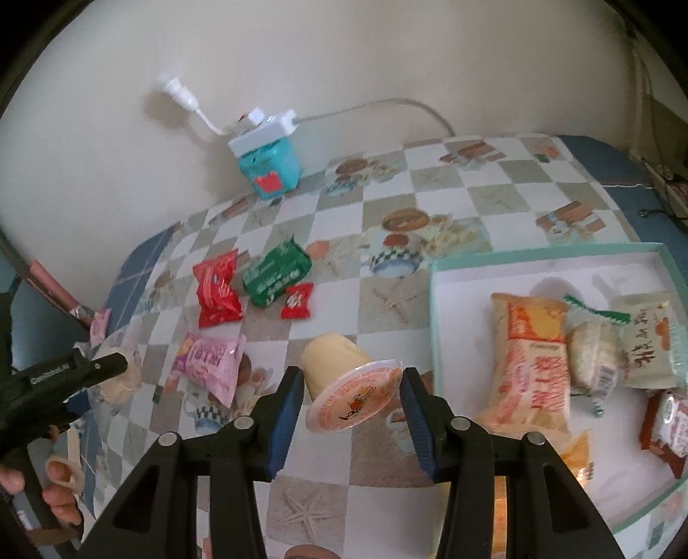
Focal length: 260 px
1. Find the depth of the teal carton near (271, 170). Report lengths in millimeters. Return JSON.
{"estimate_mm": 366}
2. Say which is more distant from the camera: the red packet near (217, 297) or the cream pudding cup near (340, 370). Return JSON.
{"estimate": "red packet"}
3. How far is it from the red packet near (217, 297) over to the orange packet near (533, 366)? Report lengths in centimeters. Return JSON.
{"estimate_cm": 29.4}
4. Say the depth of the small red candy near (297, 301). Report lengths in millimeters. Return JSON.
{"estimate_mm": 246}
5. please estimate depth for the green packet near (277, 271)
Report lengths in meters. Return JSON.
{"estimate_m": 0.264}
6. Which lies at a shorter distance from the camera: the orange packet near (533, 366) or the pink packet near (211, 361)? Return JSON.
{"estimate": "orange packet"}
